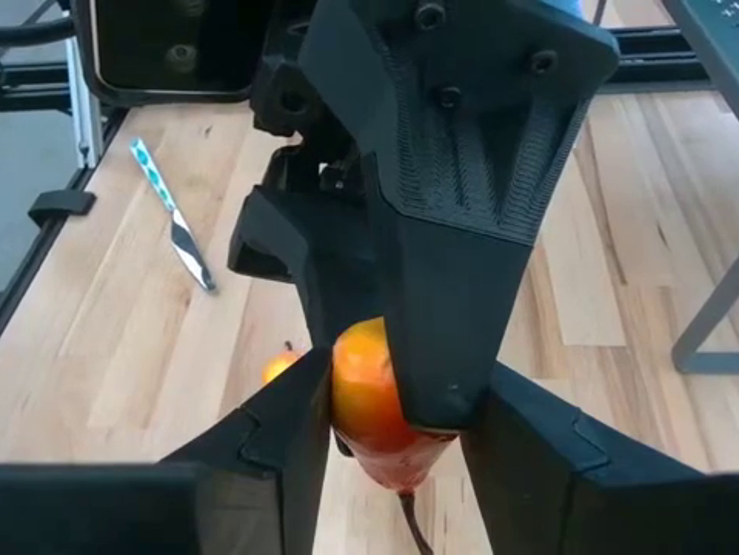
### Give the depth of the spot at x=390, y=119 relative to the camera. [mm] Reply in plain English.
The spot at x=390, y=119 is at a depth of 89mm.

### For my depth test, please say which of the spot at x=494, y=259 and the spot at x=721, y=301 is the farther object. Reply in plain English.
Of the spot at x=494, y=259 and the spot at x=721, y=301, the more distant from the viewpoint is the spot at x=721, y=301.

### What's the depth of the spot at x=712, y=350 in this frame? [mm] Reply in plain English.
Relative to the camera, the spot at x=712, y=350 sits at a depth of 332mm.

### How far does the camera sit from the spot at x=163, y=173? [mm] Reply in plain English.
Measured from the camera, the spot at x=163, y=173 is 487mm away.

